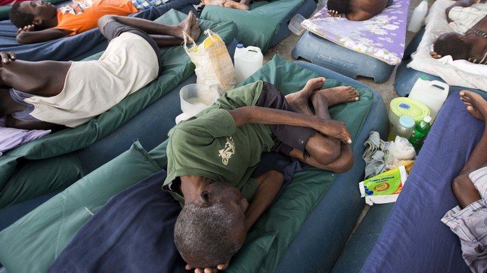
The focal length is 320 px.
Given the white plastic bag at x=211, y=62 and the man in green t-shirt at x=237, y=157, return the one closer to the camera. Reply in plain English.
Weighing the white plastic bag at x=211, y=62 against the man in green t-shirt at x=237, y=157 for camera distance, the nearer is the man in green t-shirt.

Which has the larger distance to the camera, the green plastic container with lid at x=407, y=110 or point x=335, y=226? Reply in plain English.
In terms of distance to the camera, between the green plastic container with lid at x=407, y=110 and point x=335, y=226 the larger belongs to the green plastic container with lid at x=407, y=110.

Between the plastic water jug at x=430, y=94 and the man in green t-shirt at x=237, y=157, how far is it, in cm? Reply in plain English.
The man in green t-shirt at x=237, y=157 and the plastic water jug at x=430, y=94 sit about 117 cm from each other.

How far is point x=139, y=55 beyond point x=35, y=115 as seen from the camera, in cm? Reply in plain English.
The front-to-back separation from point x=35, y=115 back to point x=139, y=55 is 29 cm.

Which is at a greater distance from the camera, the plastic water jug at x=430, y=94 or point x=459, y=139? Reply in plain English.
Ranking the plastic water jug at x=430, y=94 and point x=459, y=139 by depth, the farther comes out as the plastic water jug at x=430, y=94.

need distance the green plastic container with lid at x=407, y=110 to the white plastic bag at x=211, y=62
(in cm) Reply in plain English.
The distance from the green plastic container with lid at x=407, y=110 to the white plastic bag at x=211, y=62 is 103 cm.

